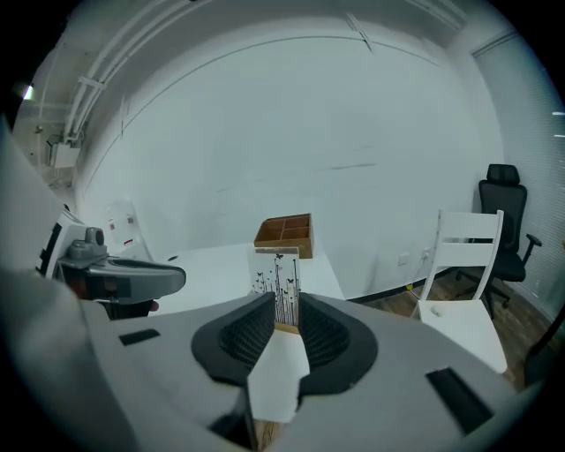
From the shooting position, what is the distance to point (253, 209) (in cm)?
80.6

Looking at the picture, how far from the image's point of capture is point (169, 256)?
65.6 centimetres

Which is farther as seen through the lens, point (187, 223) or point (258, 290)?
point (187, 223)

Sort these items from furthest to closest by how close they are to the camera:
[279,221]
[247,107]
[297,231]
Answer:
[247,107], [279,221], [297,231]

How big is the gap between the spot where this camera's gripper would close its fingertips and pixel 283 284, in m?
0.096

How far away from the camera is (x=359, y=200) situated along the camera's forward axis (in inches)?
28.69

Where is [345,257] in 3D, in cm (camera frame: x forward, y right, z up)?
(83.2, 40.0, -20.9)

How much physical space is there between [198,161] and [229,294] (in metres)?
0.865

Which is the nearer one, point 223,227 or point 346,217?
point 346,217

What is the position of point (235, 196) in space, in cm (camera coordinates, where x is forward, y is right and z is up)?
(79.4, -31.3, 18.5)

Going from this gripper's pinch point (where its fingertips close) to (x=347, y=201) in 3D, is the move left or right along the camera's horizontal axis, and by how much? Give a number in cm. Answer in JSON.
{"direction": "right", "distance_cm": 37.2}

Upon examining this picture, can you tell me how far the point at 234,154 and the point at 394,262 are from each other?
131.9 centimetres

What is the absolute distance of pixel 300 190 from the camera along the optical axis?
0.750 m

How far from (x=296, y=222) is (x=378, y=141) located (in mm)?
717

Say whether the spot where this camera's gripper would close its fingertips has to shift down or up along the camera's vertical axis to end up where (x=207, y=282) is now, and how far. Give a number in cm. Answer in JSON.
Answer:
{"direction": "down", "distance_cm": 12.9}

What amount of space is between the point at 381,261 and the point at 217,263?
1019mm

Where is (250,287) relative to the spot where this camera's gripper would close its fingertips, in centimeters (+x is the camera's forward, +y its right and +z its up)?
(22.7, -8.7, -11.2)

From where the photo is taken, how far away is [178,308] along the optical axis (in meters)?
0.265

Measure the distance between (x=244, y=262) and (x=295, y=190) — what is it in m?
0.489

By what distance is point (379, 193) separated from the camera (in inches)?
27.70

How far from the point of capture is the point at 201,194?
2.652 ft

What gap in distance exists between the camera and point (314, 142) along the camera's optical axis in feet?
2.199

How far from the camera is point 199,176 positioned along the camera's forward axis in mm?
775

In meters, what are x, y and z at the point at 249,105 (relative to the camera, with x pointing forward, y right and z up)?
(0.632, -0.218, 0.731)

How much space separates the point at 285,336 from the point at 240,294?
0.170 meters

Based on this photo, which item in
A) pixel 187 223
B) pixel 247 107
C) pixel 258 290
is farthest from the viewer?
pixel 187 223

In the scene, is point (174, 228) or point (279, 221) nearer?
point (279, 221)
